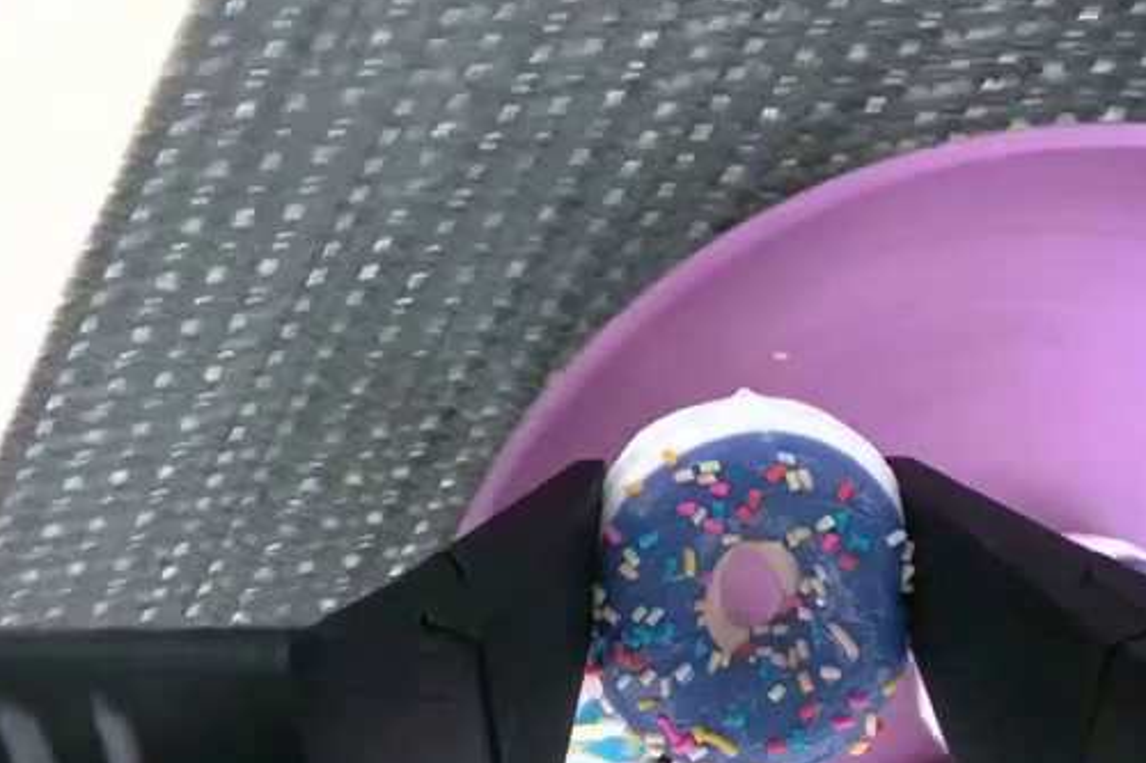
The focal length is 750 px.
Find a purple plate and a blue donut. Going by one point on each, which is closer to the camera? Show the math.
Purple plate: at (1085, 305), depth ≈ 11.9 cm
Blue donut: at (771, 704), depth ≈ 8.7 cm
Compare the depths: 8.7 < 11.9
Answer: blue donut
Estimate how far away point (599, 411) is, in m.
0.114
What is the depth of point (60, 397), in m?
0.122
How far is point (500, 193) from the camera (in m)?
0.119
